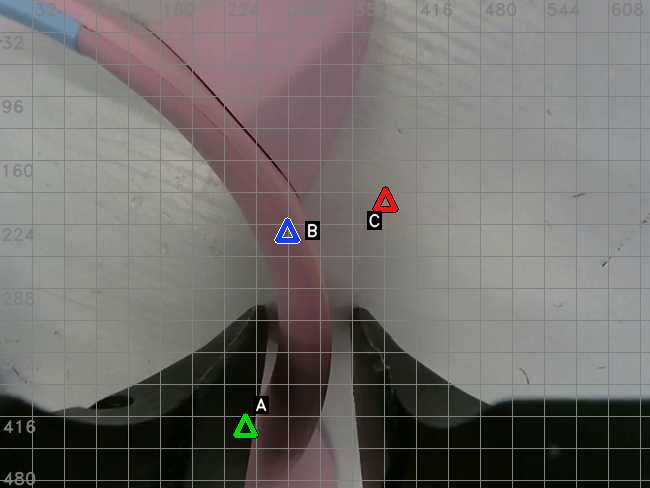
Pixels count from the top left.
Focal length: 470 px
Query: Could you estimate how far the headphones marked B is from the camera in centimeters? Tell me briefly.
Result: Approximately 11.3 cm.
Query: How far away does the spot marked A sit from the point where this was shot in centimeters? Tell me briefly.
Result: Maybe 11.7 cm.
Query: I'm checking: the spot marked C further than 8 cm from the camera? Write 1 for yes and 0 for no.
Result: 1
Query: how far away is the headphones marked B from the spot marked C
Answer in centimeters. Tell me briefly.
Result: Close to 3.4 cm.
